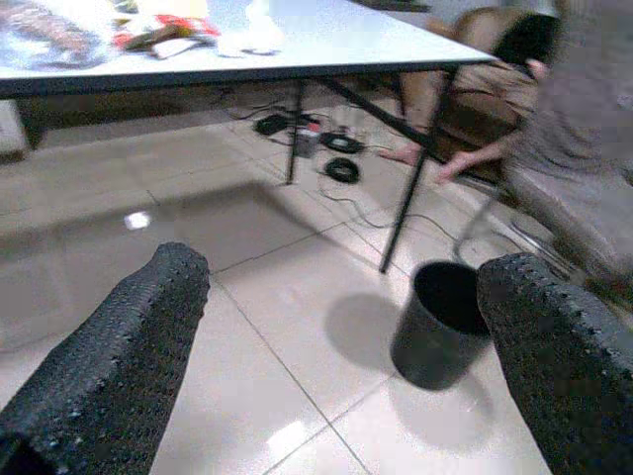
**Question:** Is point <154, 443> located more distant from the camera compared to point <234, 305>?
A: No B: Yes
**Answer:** A

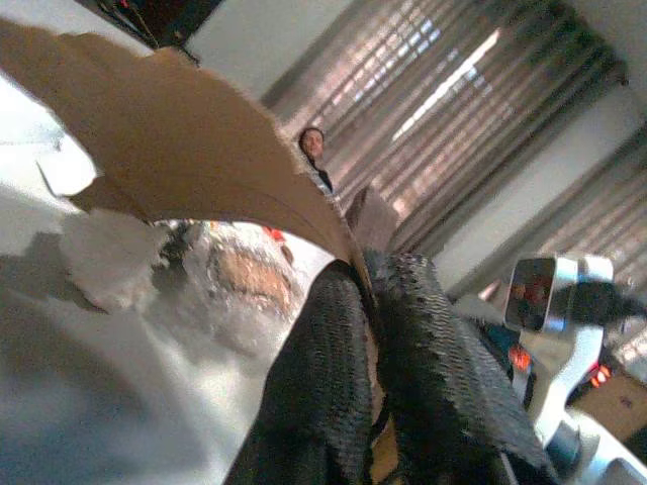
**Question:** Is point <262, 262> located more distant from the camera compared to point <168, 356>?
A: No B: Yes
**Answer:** B

